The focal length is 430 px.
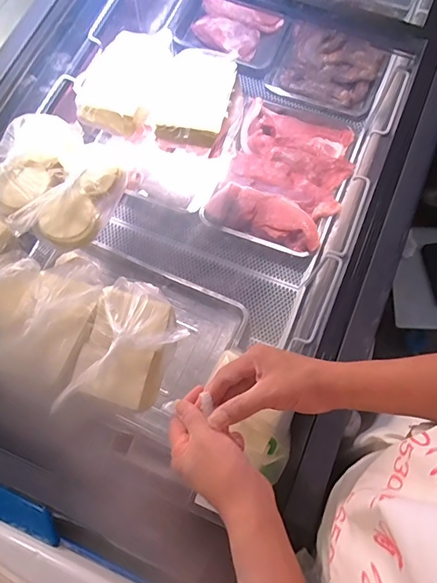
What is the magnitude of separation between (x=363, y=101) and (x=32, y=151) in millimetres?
941

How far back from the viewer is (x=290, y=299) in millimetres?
1026

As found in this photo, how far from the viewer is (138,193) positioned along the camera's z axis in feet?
3.481

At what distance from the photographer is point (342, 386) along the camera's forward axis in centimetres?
44.6

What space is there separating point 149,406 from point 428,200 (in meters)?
0.844

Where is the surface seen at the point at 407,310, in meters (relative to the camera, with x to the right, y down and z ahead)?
(0.429, 0.042, 0.985)

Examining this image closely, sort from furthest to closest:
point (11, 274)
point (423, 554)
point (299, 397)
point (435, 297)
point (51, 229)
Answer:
point (435, 297), point (51, 229), point (11, 274), point (299, 397), point (423, 554)

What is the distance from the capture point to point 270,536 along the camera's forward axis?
1.262 feet

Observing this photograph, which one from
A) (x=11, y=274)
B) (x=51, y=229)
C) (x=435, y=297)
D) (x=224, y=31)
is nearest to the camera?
(x=11, y=274)

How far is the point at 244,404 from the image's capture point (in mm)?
455

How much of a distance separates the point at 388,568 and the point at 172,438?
25.4cm

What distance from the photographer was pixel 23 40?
0.839m

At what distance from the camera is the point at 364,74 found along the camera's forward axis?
3.953 feet

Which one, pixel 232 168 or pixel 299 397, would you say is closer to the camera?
pixel 299 397

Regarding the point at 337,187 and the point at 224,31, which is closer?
the point at 337,187

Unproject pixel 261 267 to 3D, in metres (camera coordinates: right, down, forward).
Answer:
(0.107, -0.059, 1.063)

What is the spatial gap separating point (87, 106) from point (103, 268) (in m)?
0.410

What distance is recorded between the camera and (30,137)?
0.700 meters

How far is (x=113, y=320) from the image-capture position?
58.7 centimetres

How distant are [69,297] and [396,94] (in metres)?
0.878

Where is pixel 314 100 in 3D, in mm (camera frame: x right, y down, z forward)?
(268, -531, 1210)

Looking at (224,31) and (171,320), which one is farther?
(224,31)

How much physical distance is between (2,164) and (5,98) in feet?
0.672
